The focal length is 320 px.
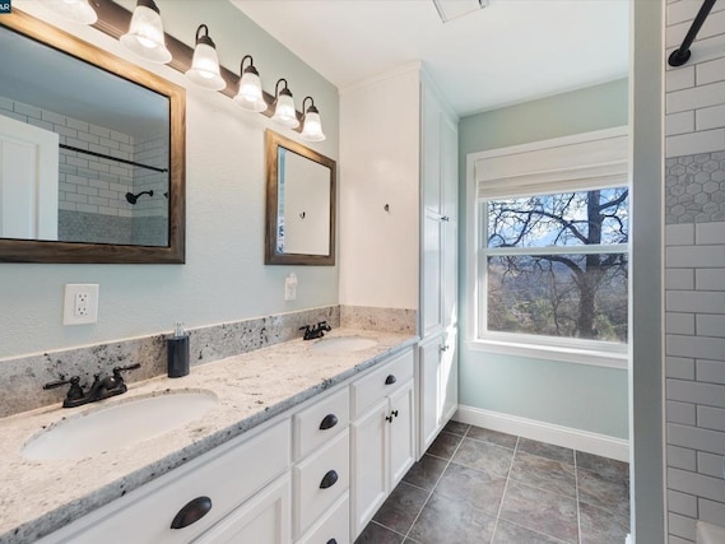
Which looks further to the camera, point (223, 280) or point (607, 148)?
point (607, 148)

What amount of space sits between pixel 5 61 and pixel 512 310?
2.78m

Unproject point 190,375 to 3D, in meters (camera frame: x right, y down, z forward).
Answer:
(-0.63, 0.38, 1.18)

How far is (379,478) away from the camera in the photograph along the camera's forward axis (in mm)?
1521

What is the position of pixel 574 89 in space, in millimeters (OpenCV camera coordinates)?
(1451, -1250, 2179)

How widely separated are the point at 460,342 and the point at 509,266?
703 mm

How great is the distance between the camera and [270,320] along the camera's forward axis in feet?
5.28

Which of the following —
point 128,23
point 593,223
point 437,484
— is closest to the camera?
point 128,23

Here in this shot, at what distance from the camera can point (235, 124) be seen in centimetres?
144

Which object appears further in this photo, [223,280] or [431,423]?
[431,423]

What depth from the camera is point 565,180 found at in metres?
2.20

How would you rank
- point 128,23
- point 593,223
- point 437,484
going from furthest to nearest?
1. point 593,223
2. point 437,484
3. point 128,23

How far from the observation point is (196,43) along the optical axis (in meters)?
1.19

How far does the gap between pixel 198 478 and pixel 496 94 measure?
104 inches

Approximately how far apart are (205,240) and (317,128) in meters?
0.86

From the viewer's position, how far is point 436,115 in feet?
6.98

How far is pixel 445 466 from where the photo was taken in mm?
1966

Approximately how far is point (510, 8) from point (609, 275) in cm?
172

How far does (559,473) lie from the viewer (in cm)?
191

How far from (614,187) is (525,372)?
1.39 metres

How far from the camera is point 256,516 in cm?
89

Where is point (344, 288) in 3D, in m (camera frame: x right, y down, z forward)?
(-0.12, 0.11, 2.14)
